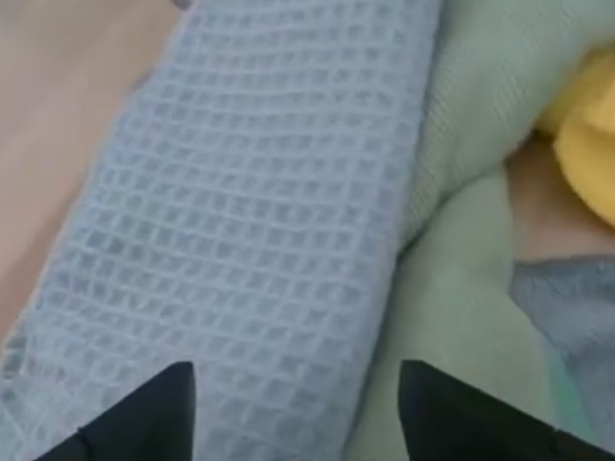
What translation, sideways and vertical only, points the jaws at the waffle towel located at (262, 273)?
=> 0.7 cm to the left, then 1.0 cm up.
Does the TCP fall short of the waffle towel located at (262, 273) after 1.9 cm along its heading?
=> Yep.
